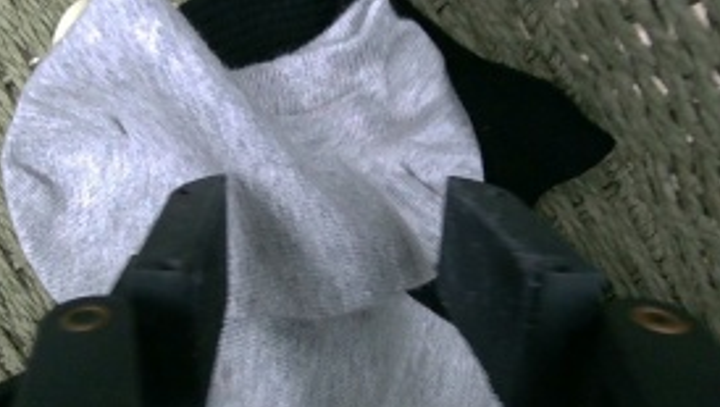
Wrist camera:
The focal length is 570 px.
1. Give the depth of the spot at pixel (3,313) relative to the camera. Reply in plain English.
The depth is 17.3 cm.
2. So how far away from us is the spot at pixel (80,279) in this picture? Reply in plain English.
Depth: 12.6 cm.
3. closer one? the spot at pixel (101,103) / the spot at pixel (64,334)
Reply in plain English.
It's the spot at pixel (64,334).
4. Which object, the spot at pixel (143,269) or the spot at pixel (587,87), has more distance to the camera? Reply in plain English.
The spot at pixel (587,87) is farther.
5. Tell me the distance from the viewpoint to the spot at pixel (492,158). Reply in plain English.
About 16.9 cm.
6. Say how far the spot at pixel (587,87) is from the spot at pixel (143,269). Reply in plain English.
Just about 14.3 cm.
